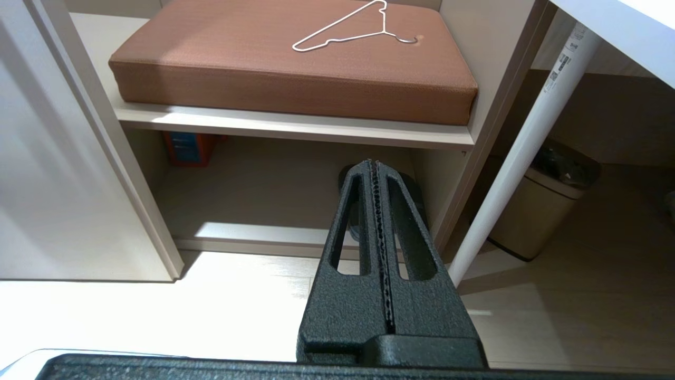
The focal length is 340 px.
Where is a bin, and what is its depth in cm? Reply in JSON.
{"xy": [561, 174], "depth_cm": 79.1}
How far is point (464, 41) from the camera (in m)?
0.724
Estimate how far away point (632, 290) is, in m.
0.927
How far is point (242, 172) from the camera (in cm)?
107.1
